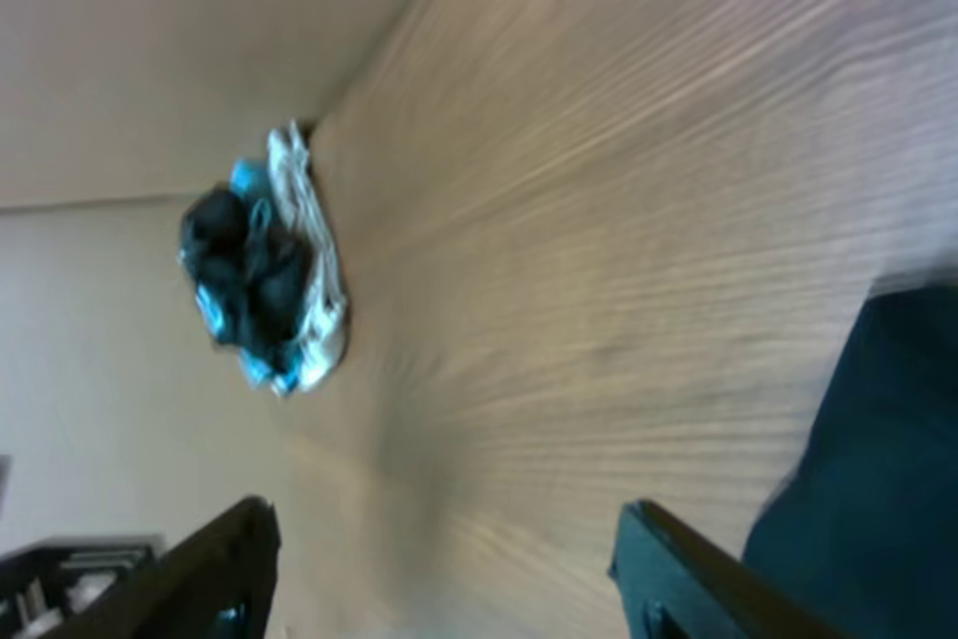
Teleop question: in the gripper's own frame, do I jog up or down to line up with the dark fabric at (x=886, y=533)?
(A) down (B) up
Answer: (A)
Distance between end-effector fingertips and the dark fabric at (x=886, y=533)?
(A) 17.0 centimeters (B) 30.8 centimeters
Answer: (A)
